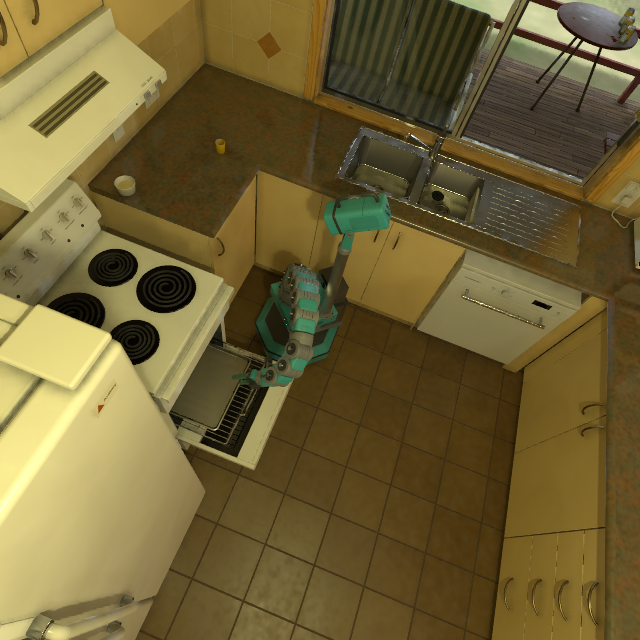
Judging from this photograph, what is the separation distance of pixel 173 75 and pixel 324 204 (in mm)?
996

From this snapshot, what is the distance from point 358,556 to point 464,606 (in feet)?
1.813

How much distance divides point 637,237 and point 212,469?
243.2cm

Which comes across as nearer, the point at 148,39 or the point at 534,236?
the point at 148,39

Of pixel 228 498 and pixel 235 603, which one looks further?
pixel 228 498

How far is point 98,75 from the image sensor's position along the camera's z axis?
1.163 metres

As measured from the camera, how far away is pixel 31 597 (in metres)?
0.722

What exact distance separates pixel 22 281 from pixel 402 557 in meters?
2.041

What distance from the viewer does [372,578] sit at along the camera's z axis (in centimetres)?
208.5

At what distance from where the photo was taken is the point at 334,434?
2.401 metres

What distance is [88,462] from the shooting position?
2.414 feet

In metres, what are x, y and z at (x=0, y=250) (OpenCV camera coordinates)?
(-1.023, -0.222, 1.387)

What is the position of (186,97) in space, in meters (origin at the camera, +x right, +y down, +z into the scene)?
(-0.690, -1.149, 2.238)

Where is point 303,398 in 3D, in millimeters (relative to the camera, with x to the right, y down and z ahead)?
(-94, 449, 2478)

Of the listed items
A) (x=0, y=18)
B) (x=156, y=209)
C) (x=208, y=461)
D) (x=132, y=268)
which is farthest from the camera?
(x=208, y=461)

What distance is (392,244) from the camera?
7.271ft

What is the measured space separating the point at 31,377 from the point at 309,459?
71.99 inches

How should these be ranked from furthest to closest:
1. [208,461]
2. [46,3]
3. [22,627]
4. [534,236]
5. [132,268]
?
[208,461]
[534,236]
[132,268]
[46,3]
[22,627]

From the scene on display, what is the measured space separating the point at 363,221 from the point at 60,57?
0.981m

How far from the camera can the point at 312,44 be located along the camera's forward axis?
2107 mm

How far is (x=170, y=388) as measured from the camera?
153.4 cm

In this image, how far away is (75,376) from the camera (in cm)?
63.4

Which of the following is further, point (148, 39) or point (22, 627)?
point (148, 39)
